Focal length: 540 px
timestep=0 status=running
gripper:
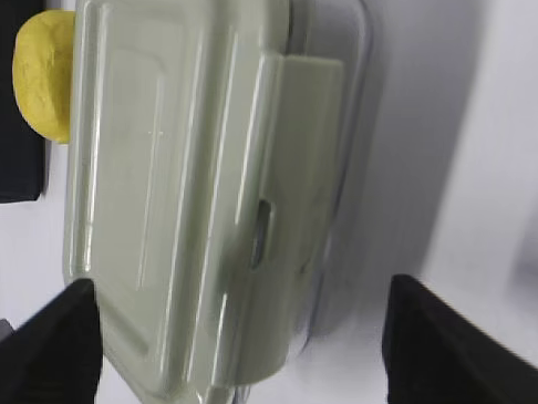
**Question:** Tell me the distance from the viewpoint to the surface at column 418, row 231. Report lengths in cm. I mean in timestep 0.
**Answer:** 16.4 centimeters

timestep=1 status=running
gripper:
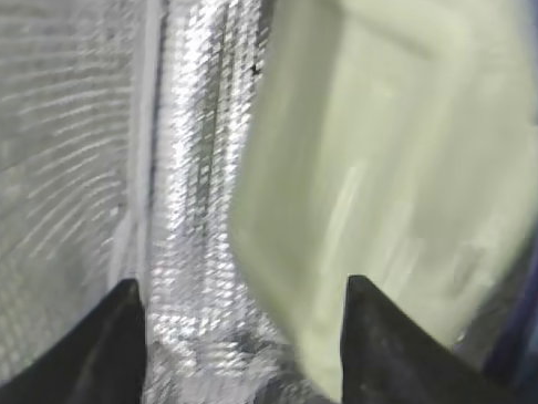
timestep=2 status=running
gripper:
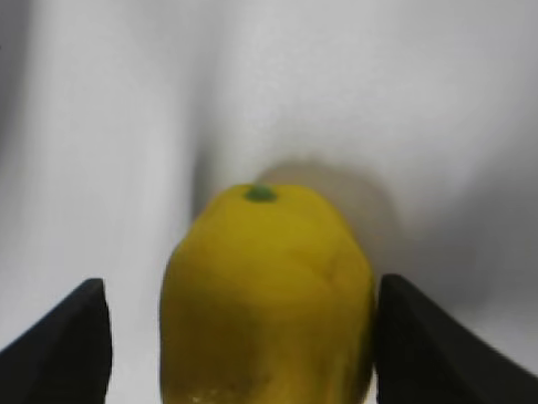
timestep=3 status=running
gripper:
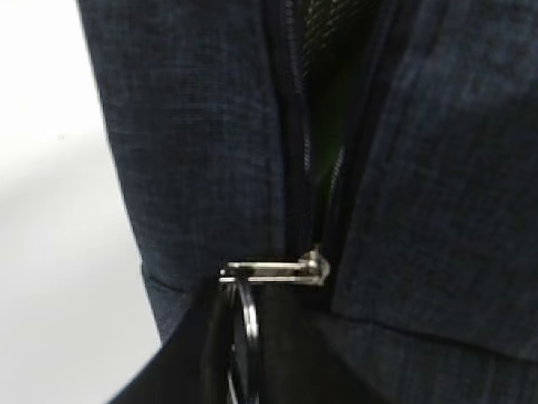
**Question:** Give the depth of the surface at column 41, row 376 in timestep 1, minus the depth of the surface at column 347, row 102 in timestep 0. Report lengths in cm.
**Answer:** -8.7 centimeters

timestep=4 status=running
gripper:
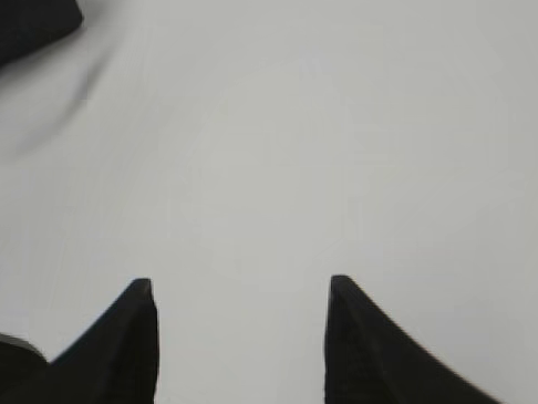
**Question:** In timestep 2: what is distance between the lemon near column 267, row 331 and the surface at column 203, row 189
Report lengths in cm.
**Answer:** 5.3 centimeters

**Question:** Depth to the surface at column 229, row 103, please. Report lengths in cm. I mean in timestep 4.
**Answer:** 45.5 centimeters

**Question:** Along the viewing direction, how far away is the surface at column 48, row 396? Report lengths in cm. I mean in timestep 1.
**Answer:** 7.5 centimeters

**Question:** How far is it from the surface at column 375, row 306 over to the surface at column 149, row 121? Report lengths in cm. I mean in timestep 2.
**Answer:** 7.3 centimeters

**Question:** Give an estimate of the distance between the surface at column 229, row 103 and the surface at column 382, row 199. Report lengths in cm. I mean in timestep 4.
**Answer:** 14.9 centimeters

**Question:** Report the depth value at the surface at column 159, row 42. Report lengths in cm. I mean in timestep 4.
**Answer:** 49.3 centimeters

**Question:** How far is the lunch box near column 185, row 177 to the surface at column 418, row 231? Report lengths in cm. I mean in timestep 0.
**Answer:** 7.3 centimeters

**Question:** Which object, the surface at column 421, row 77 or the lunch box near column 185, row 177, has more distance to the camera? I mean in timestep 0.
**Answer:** the surface at column 421, row 77

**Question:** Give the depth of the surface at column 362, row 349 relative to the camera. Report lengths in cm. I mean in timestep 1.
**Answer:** 10.3 centimeters

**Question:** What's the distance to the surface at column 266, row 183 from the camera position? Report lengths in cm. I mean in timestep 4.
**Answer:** 41.0 centimeters

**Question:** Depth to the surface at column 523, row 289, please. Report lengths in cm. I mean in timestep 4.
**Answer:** 37.8 centimeters

